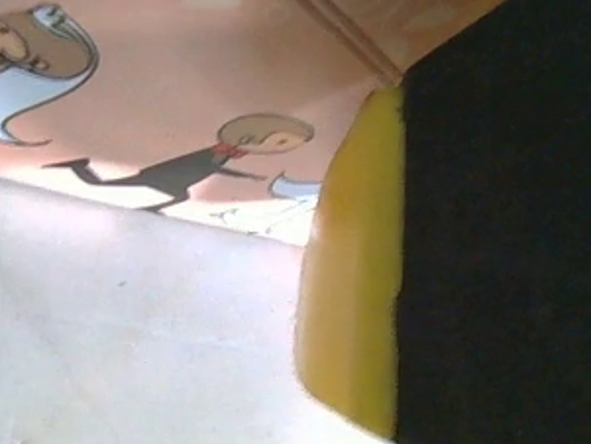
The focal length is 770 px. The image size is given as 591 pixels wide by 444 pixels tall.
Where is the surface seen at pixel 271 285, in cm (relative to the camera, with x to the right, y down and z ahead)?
(-0.4, 1.2, 14.2)

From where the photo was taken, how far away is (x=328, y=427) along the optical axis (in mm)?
139

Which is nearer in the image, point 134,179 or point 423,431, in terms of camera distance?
point 423,431

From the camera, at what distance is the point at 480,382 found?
0.198 ft

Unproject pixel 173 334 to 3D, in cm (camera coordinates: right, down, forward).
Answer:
(-1.8, 1.8, 12.2)

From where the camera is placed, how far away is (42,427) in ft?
0.335

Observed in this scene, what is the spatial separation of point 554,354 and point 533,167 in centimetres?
1.6

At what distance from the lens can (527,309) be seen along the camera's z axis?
5.9 cm

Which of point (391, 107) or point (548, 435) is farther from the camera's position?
point (391, 107)

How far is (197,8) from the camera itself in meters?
0.075

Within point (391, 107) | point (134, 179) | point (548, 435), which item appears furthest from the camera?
point (134, 179)

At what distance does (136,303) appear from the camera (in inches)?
4.72

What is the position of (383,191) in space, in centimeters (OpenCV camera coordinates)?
(0.9, -0.3, 7.4)

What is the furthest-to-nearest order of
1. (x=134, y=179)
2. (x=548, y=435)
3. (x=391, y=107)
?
(x=134, y=179)
(x=391, y=107)
(x=548, y=435)

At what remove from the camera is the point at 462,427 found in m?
0.061

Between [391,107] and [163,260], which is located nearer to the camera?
[391,107]

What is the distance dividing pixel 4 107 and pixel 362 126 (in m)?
0.041

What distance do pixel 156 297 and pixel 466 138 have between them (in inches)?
2.70

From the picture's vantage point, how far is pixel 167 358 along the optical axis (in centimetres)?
12.0

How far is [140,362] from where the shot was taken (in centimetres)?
11.6

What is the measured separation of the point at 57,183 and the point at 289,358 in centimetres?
5.1

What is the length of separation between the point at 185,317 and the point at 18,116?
4.5 cm
